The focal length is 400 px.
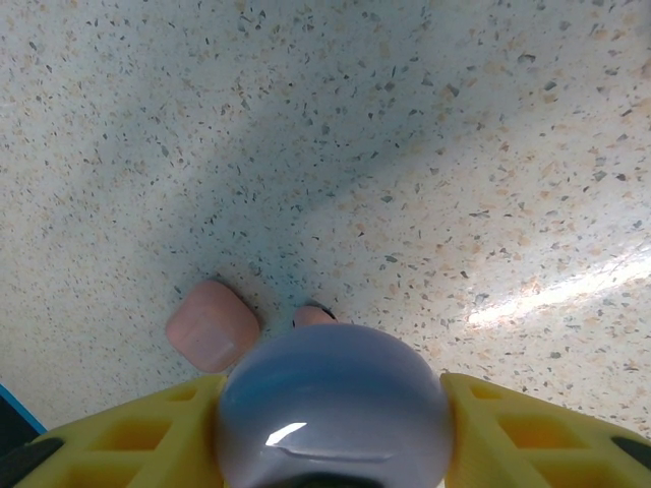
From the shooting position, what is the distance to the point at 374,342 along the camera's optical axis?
7.7cm

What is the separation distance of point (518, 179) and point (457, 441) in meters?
0.090

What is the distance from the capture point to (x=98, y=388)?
0.353 metres

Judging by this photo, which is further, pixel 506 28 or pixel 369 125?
pixel 369 125

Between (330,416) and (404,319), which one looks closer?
(330,416)

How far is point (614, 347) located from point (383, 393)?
0.394 feet

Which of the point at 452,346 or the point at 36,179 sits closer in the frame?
the point at 452,346

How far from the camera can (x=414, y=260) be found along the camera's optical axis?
161 millimetres

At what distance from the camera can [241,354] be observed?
21.5 centimetres

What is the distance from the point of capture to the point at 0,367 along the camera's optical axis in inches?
17.19

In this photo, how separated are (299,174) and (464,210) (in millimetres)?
67

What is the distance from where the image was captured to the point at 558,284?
0.141 metres

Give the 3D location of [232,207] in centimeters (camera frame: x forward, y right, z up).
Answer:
(18.8, -4.5, 1.9)

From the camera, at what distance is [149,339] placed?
276 mm

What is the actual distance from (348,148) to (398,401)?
0.337ft

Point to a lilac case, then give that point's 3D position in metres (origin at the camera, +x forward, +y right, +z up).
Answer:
(335, 403), at (0.070, 0.001, -0.027)

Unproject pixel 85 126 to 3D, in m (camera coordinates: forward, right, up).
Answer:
(0.203, -0.124, 0.063)

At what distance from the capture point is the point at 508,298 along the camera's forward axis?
15.2 cm
